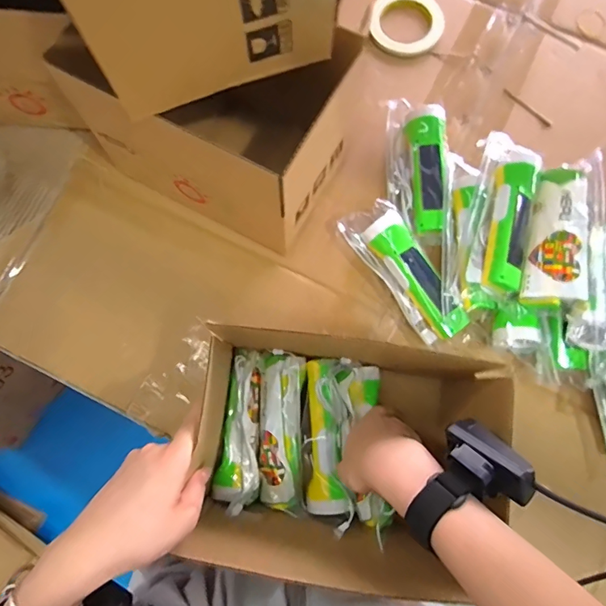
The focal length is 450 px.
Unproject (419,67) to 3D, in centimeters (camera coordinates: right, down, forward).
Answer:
(17.2, -34.9, 66.9)

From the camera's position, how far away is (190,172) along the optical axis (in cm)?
53.6

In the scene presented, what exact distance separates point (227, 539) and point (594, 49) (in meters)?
0.81

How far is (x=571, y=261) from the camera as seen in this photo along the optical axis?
502mm

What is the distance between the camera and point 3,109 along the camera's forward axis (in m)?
0.62

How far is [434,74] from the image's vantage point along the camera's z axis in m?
0.67

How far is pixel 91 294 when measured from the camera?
0.61m

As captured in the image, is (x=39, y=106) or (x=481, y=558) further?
(x=39, y=106)

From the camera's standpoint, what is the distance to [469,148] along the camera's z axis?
623 mm

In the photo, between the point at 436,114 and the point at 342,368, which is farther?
the point at 436,114

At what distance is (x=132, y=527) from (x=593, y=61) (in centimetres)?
81.9

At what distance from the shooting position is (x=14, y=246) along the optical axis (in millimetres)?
615

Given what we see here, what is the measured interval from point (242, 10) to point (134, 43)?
0.289 ft

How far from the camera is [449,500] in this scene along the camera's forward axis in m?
0.33

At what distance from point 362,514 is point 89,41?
0.48 metres

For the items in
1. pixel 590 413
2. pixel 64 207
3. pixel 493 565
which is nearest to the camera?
pixel 493 565

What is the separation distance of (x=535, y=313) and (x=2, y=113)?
2.462 ft

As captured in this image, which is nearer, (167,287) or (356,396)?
(356,396)

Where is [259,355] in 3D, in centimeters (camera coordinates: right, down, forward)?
(-4.8, 5.8, 50.1)

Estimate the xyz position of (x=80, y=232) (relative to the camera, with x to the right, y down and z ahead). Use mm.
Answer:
(-305, -96, 618)

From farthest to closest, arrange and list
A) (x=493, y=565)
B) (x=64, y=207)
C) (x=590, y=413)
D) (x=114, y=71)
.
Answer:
(x=64, y=207) → (x=590, y=413) → (x=114, y=71) → (x=493, y=565)

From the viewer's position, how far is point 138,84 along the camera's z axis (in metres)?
0.38

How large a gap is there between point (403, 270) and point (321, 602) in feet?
1.17
